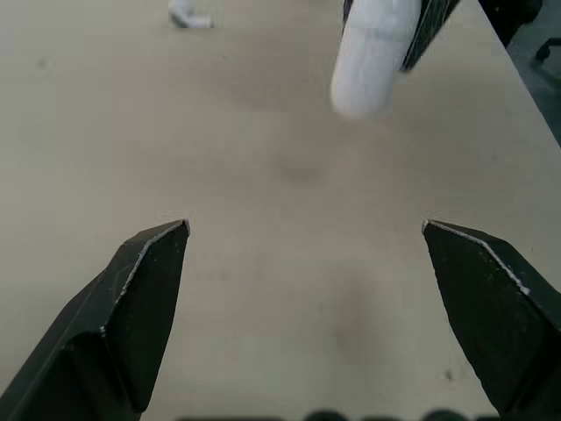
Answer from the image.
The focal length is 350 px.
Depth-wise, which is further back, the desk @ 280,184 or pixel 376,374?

desk @ 280,184

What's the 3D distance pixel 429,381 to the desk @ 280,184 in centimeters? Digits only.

9.0

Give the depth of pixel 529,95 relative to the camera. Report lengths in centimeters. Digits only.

21.5

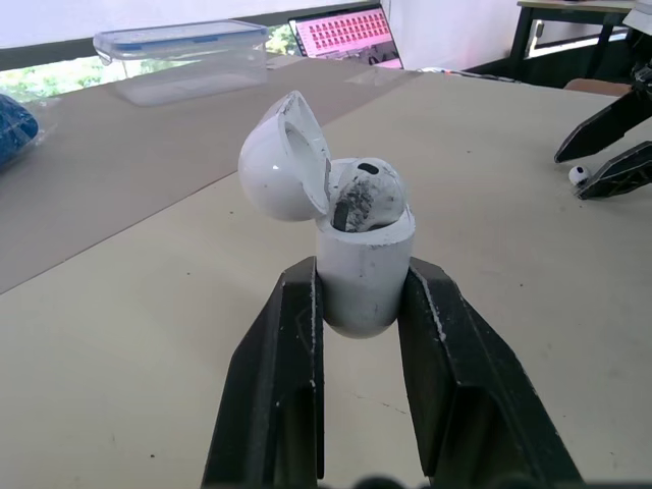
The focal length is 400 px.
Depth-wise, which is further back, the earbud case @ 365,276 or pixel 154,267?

pixel 154,267

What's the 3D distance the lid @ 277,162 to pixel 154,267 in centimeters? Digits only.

18.5

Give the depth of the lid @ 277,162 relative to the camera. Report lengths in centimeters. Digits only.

6.8

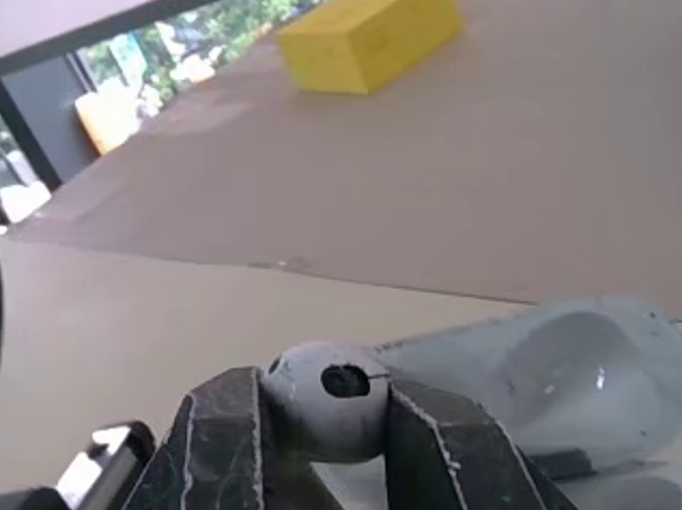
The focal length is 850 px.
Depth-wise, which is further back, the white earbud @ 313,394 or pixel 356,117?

pixel 356,117

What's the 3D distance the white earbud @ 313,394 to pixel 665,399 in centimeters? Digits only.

4.3

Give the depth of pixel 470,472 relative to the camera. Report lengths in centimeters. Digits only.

7.3

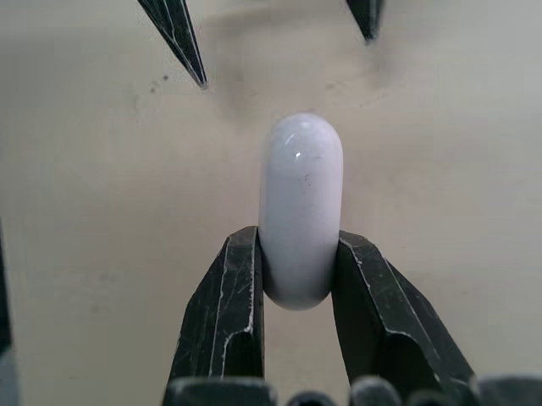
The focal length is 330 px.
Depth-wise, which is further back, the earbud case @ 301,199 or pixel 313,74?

pixel 313,74

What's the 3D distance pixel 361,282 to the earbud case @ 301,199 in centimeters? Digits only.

2.3

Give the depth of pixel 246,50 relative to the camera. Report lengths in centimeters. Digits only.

16.5

